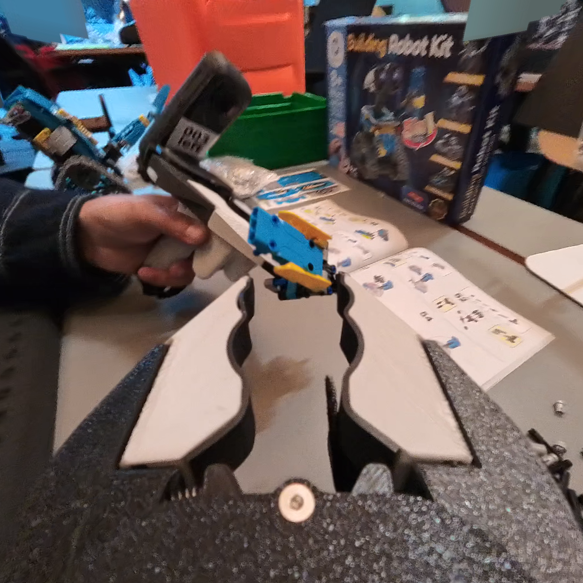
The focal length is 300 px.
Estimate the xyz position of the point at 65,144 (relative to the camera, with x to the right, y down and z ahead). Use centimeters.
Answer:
(-32.2, -20.8, 45.7)

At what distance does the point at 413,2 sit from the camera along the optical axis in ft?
13.34

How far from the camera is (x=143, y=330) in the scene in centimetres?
30.1

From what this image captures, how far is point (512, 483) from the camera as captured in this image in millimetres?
54

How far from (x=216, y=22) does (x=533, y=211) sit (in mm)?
689

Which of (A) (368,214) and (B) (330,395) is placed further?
(A) (368,214)

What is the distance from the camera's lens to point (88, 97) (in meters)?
1.41

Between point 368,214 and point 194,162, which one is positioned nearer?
point 194,162

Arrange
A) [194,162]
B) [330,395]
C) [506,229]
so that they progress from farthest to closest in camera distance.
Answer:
[506,229] → [194,162] → [330,395]

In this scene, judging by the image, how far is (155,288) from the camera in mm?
299

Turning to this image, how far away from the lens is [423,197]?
0.47 m

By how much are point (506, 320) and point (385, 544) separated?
0.32m

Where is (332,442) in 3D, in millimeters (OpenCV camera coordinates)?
(29, 108, 208)

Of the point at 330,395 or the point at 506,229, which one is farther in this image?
the point at 506,229

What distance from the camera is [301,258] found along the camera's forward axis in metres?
0.18

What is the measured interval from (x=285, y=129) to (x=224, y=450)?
0.64 metres

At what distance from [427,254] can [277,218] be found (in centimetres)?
25.8

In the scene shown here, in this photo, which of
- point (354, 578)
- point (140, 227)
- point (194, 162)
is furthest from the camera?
point (194, 162)

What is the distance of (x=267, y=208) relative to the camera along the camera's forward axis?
509mm

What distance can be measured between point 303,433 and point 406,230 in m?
0.34

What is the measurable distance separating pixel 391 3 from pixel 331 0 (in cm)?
424.4

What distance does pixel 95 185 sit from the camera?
480 mm

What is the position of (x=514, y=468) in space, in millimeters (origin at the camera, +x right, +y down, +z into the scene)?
(44, 35, 57)
